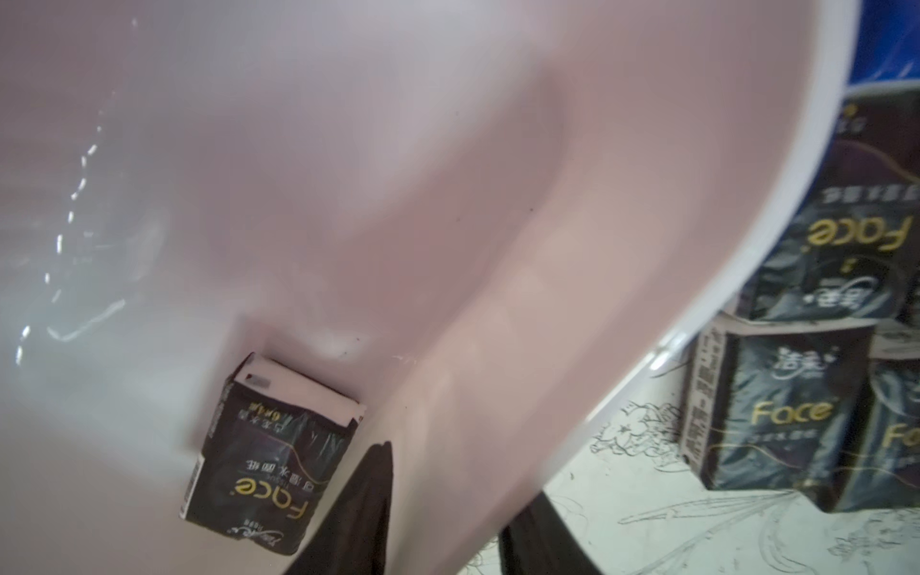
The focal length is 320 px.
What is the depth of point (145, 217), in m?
0.107
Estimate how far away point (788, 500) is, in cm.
15.1
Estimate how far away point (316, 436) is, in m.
0.110
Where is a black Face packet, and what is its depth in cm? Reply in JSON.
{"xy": [282, 428], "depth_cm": 10.9}
